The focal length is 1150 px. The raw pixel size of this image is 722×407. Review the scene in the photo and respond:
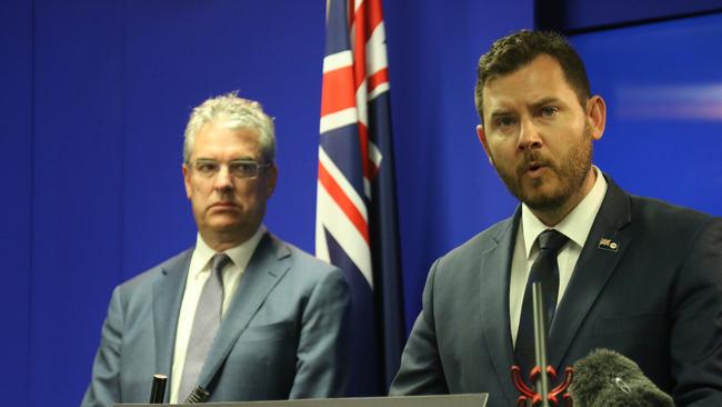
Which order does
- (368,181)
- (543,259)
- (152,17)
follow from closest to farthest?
(543,259) → (368,181) → (152,17)

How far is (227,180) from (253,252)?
0.87 feet

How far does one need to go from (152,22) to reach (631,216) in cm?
336

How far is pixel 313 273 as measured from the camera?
3.86 m

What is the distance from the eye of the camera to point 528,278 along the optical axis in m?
2.78

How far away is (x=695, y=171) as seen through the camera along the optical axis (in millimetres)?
4371

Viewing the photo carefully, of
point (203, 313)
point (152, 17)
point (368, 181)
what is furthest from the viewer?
point (152, 17)

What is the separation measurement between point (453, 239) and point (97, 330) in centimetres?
196

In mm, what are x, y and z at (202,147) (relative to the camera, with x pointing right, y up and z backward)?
(-551, 195, -3990)

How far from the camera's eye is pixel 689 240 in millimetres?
2609

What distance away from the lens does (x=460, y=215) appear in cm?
463

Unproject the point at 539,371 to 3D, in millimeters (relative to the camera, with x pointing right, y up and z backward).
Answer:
(230, -217, -1479)

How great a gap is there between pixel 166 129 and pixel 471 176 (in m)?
1.64

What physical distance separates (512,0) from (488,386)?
223 centimetres

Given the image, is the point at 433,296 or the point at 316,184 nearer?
the point at 433,296

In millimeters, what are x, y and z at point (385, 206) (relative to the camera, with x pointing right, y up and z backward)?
(98, -11, -4500)

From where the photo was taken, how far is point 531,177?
2701 millimetres

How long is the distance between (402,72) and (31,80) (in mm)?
2087

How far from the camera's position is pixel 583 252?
2.70 m

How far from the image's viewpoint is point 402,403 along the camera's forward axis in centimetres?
182

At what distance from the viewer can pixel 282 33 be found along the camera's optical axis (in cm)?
523

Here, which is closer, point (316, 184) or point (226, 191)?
point (226, 191)

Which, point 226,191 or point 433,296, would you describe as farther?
point 226,191
